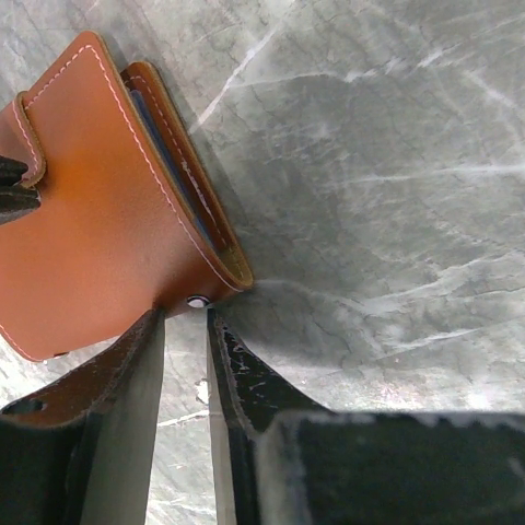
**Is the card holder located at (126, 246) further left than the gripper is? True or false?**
true

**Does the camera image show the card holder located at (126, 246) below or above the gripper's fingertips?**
above

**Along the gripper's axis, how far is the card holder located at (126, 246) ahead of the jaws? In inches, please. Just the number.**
0.5

